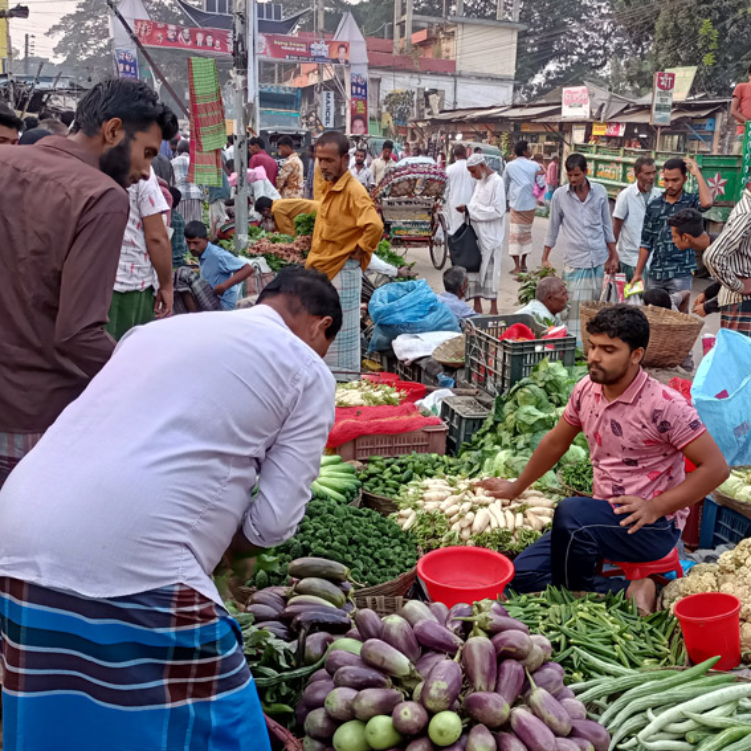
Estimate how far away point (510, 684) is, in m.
2.395
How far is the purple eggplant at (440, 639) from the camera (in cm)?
249.2
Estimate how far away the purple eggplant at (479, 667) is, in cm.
238.5
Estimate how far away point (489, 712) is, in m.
2.262
